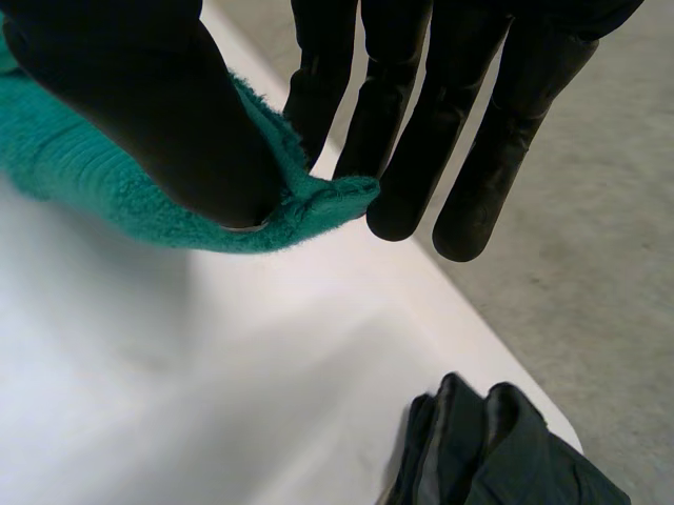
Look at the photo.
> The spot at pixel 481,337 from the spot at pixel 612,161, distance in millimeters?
305
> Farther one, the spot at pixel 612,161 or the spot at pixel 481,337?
spot at pixel 481,337
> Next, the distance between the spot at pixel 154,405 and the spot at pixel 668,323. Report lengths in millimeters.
622
